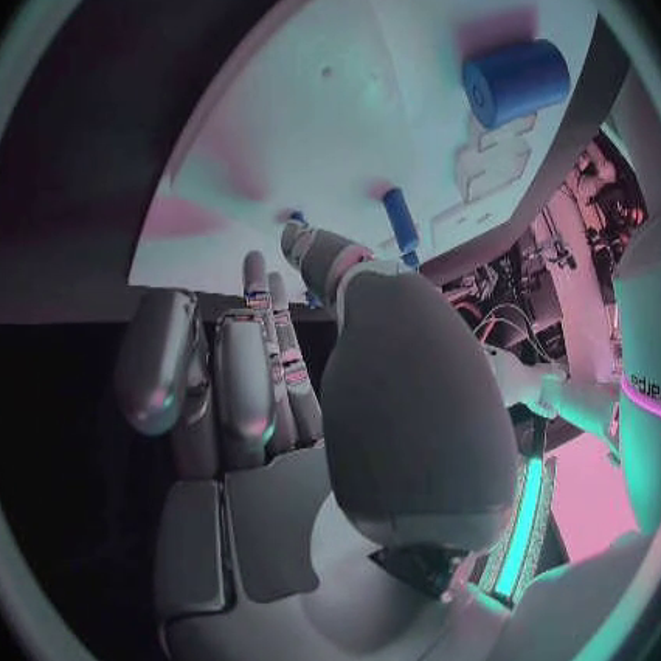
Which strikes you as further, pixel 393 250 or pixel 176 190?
pixel 393 250

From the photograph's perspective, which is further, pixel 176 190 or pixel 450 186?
pixel 450 186

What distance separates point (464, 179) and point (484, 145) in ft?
0.106

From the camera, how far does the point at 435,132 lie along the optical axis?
0.342ft

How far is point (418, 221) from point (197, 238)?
21.6 cm

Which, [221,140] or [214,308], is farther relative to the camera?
[214,308]

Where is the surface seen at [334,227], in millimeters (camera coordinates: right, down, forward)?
(3, -69, 167)

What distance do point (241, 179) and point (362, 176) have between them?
78 millimetres

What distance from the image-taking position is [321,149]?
0.096m

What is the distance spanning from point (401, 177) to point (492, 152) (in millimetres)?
78

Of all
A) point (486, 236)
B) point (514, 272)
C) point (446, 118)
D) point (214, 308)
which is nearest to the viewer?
point (446, 118)

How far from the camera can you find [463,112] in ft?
0.294

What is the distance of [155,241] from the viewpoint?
11.5cm

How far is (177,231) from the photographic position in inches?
4.66

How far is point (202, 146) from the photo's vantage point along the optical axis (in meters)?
0.068

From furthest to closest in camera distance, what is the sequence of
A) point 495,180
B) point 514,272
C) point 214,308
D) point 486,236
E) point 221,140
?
1. point 514,272
2. point 486,236
3. point 214,308
4. point 495,180
5. point 221,140

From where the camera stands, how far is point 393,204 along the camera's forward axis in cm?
13.6

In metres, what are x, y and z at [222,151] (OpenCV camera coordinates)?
(-0.050, -0.065, 0.075)

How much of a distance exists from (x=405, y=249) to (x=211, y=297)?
0.212 meters

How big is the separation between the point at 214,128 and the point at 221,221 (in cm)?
7.0

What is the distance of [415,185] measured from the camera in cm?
15.1

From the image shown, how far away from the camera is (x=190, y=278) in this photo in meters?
0.171

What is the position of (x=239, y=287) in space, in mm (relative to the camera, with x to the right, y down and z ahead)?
(-105, -39, 228)
